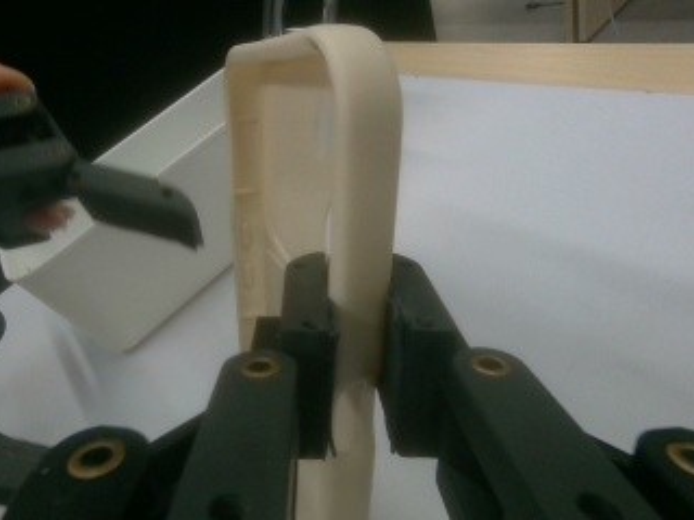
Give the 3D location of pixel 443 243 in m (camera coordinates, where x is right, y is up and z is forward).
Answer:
(0.058, 0.010, 0.293)

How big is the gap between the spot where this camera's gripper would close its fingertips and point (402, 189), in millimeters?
241

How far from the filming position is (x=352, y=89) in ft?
0.243

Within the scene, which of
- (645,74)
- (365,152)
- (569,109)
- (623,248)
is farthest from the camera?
(645,74)

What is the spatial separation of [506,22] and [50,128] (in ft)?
7.236

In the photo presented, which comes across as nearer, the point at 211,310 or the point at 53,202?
the point at 53,202

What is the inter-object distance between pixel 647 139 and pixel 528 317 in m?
0.147

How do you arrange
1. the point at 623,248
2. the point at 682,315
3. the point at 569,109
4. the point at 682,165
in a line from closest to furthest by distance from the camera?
the point at 682,315, the point at 623,248, the point at 682,165, the point at 569,109

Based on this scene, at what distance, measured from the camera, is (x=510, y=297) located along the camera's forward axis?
0.251 meters

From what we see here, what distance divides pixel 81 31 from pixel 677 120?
57.7 centimetres

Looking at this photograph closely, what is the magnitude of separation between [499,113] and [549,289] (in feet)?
0.571

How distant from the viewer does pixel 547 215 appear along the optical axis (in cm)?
28.2

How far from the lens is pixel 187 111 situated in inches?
14.82

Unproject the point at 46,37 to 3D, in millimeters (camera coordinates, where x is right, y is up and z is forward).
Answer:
(-335, 248, 496)

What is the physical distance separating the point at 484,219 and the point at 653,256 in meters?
0.088

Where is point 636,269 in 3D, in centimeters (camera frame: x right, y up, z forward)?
(13.9, -0.5, 24.0)

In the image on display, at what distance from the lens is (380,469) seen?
0.212m

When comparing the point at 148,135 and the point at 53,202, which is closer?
the point at 53,202

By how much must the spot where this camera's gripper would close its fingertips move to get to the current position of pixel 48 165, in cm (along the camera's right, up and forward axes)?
(-8.6, 3.4, 1.8)

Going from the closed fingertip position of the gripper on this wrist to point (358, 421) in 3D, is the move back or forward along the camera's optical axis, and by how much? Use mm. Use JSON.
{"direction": "back", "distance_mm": 25}

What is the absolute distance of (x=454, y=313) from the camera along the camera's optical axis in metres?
0.256

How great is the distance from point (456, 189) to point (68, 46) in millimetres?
476

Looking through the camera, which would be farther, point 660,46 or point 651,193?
point 660,46

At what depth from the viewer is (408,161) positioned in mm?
364

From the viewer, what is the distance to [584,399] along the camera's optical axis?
205 millimetres

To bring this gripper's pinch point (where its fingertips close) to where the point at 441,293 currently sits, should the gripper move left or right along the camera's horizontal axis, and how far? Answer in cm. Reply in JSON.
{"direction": "right", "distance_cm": 5.3}

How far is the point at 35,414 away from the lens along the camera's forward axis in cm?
31.0
